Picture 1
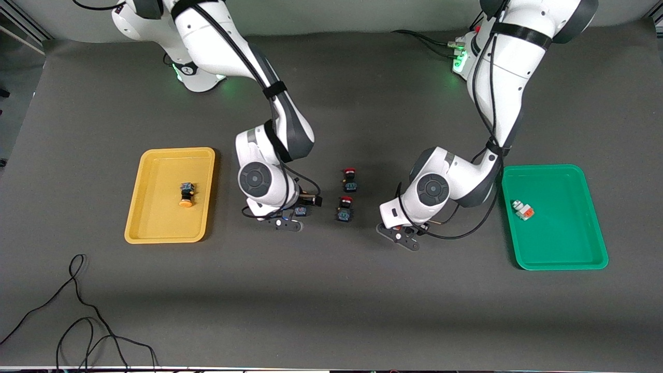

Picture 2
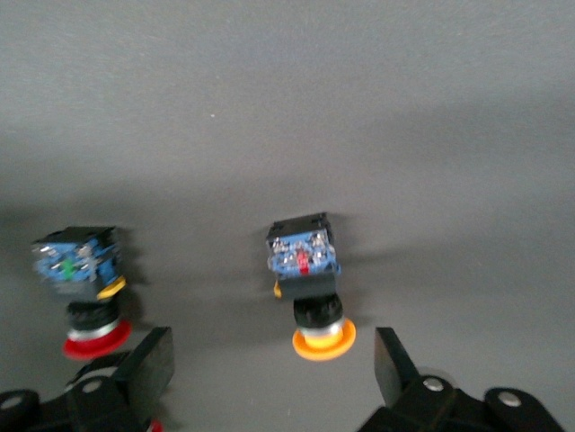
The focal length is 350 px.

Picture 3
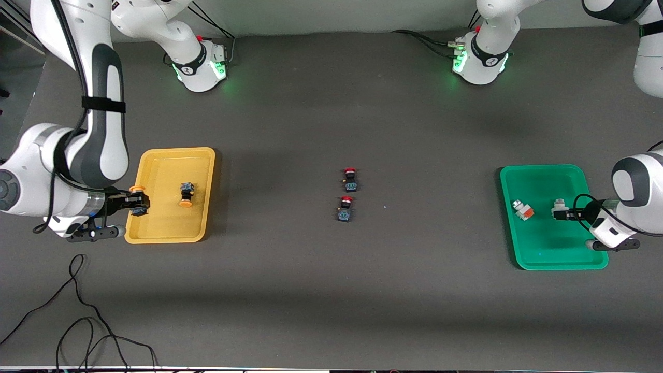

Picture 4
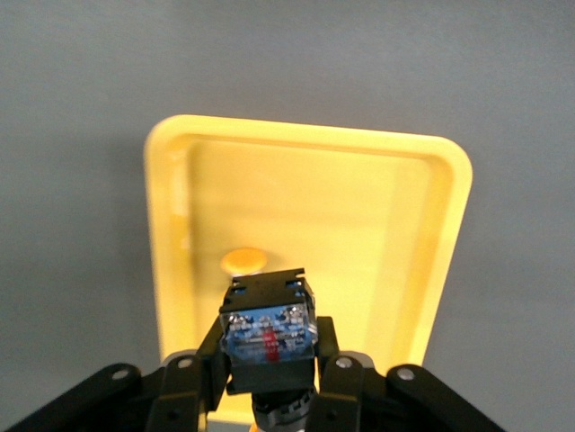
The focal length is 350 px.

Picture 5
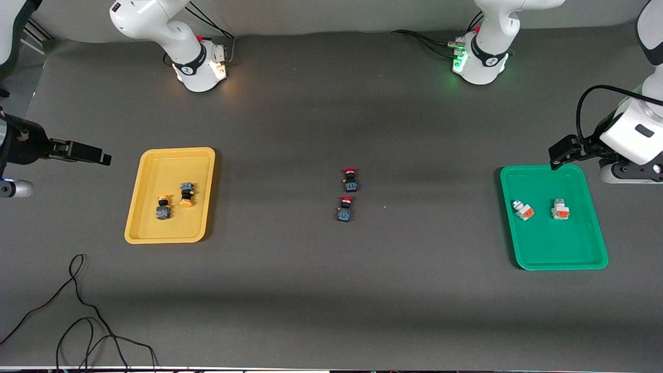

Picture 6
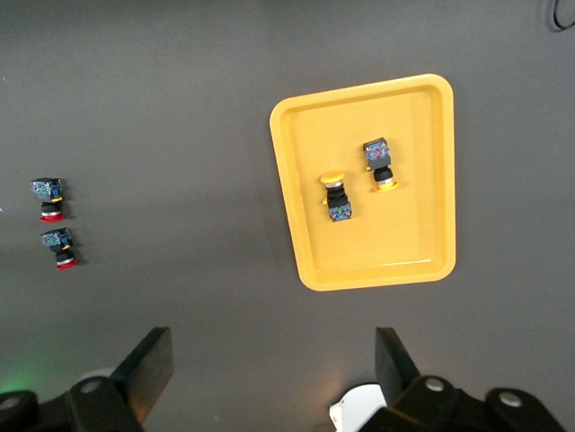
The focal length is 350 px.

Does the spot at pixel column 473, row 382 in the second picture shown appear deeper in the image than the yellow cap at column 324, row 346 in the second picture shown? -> Yes.
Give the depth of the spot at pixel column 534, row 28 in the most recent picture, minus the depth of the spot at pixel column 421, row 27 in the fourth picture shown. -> 7.8 in.
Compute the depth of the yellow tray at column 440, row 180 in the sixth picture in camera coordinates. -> 21.4 in.
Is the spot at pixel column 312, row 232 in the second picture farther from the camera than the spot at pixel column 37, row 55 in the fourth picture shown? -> No.
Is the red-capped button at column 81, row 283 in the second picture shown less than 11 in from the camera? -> Yes.
